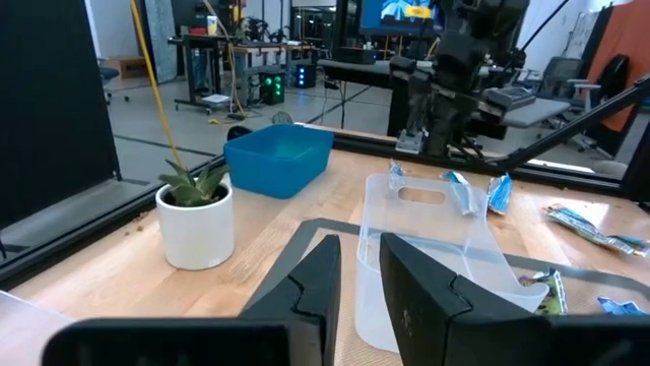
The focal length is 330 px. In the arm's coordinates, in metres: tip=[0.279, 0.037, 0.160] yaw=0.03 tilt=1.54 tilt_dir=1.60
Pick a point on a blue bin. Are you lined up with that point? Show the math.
Blue bin: pixel (256, 158)
Spot straight below the gripper: below the picture
Offset right in the picture: about -0.112 m
Offset up in the picture: about 0.393 m
Picture right, in the arm's axes = (cos(yaw), sin(yaw)) = (cos(0.03), sin(0.03)) = (1.000, 0.030)
Picture up, in the arm's axes = (-sin(yaw), cos(yaw)) = (-0.030, 1.000)
Move = offset right * picture right + offset up * picture up = -0.112 * (1.000, 0.030) + 0.393 * (-0.030, 1.000) = (-0.124, 0.390) m
Target = tip + move = (0.279, 0.037) + (-0.124, 0.390) = (0.155, 0.427) m
Distance to move = sqrt((-0.124)^2 + 0.390^2) = 0.409 m
Lined up (within 0.02 m)? 0.409 >= 0.02, so no
